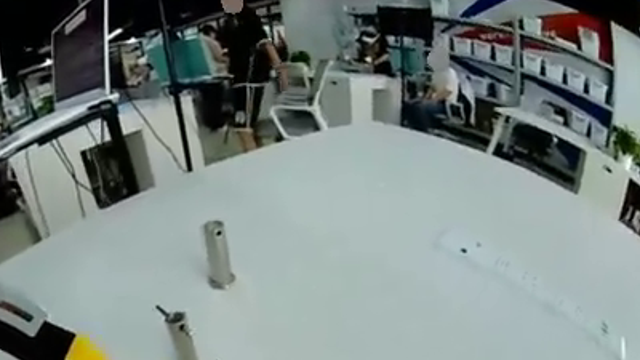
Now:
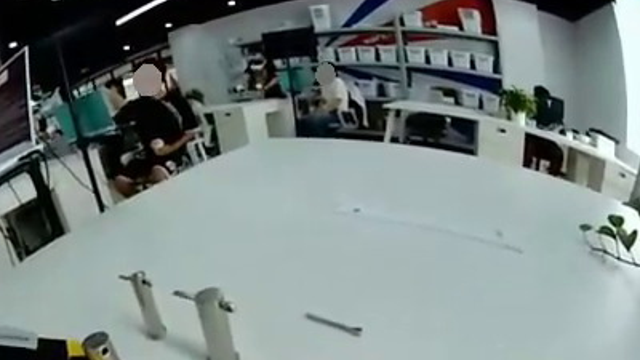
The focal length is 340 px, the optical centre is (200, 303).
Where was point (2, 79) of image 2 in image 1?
[80, 18]
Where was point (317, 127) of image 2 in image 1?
[423, 114]
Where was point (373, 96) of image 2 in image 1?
[483, 95]
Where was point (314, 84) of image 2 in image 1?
[425, 69]
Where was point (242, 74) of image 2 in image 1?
[353, 43]
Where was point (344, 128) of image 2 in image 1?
[451, 122]
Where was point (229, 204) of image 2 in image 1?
[321, 200]
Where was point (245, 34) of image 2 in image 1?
[360, 3]
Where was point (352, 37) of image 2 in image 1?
[469, 29]
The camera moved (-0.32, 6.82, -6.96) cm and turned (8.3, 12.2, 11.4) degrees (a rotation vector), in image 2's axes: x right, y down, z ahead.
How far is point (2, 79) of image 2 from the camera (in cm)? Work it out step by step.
In image 1: (80, 18)
Lens distortion: too large to triangulate
Depth ≈ 57.4 cm
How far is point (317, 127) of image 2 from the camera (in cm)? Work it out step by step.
In image 1: (423, 114)
Lens distortion: too large to triangulate
Depth ≈ 353.9 cm
